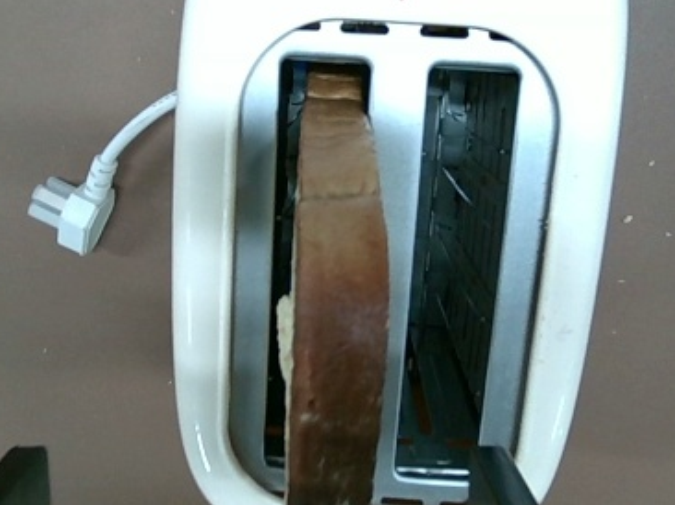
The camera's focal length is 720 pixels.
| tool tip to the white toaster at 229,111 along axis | 4.2 centimetres. |
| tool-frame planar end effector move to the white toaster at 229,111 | 1.1 centimetres left / 8.1 centimetres up. |
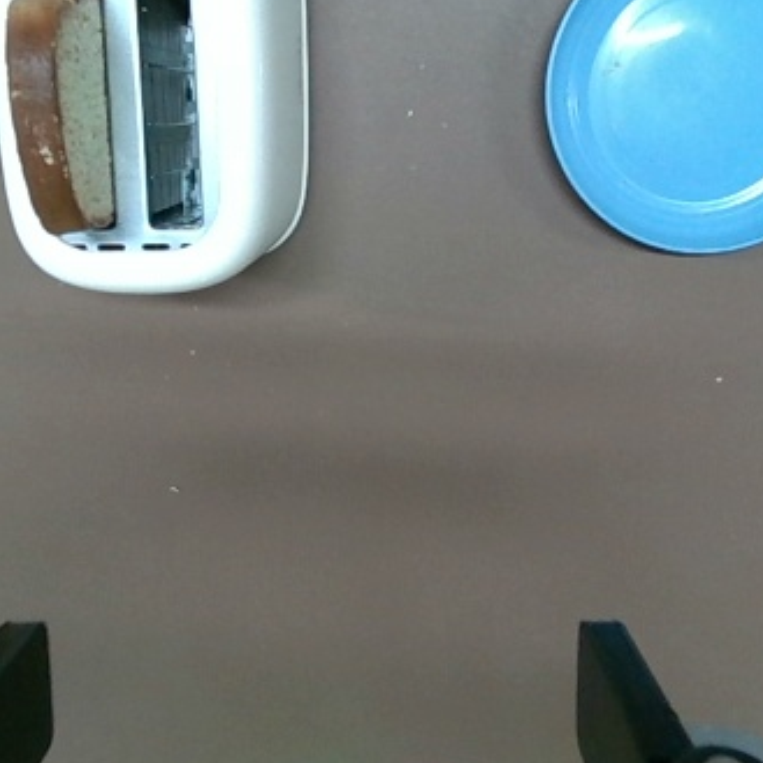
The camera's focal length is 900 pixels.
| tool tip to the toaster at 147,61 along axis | 28.1 centimetres. |
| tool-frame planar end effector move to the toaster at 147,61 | 9.9 centimetres left / 15.4 centimetres up. |
